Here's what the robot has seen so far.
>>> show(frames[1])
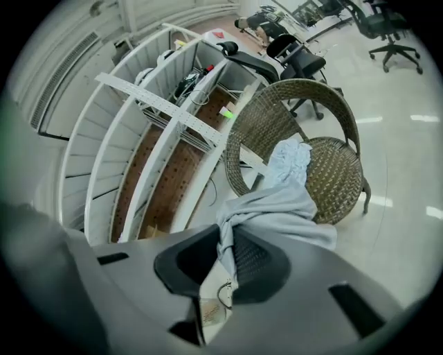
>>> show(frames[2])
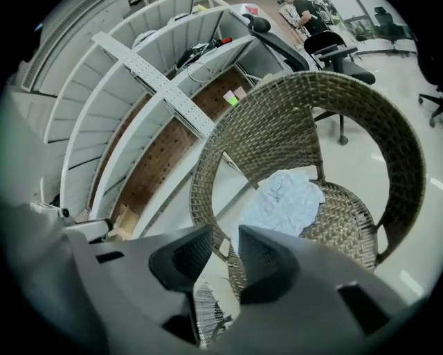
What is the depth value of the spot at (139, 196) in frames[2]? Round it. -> Estimated at 119 centimeters.
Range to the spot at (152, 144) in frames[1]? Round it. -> 118 centimeters from the camera.
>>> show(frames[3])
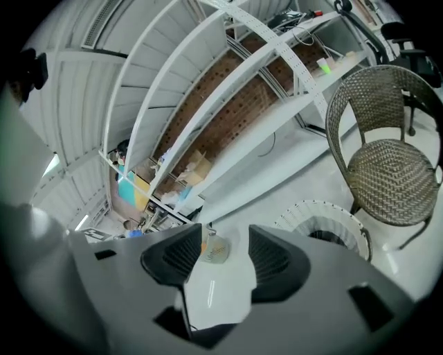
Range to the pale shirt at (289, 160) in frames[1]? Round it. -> Close to 41 centimeters.
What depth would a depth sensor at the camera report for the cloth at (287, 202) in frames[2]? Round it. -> The cloth at (287, 202) in frames[2] sits about 25 centimeters away.
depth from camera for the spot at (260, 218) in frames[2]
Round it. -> The spot at (260, 218) in frames[2] sits about 28 centimeters away.
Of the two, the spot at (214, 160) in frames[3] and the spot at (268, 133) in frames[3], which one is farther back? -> The spot at (214, 160) in frames[3] is the farther one.
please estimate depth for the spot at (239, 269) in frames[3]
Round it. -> Depth: 73 centimeters.
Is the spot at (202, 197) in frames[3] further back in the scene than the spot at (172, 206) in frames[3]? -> yep
